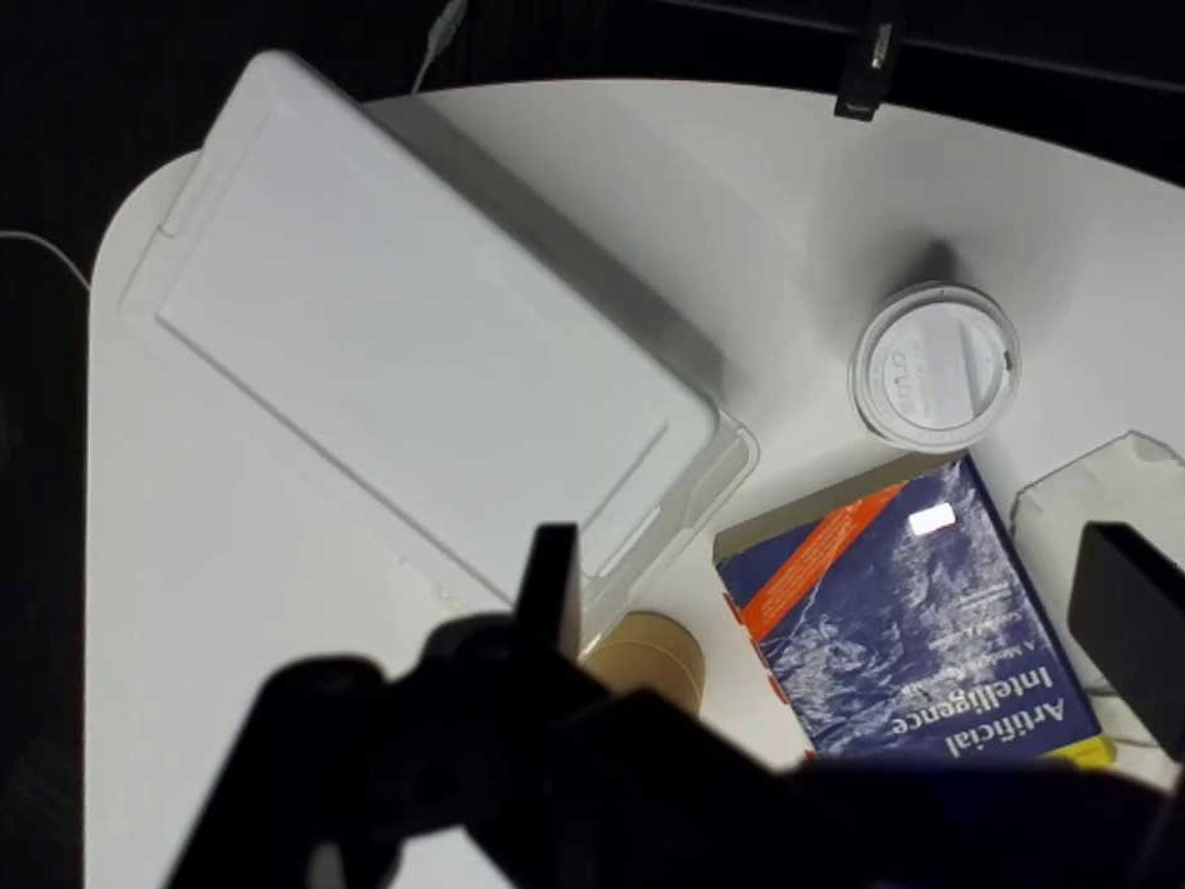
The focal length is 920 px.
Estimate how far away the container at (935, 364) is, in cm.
49.4
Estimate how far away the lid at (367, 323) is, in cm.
52.6
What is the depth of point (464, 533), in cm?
56.0
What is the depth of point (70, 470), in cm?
163.8
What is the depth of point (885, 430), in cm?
51.2
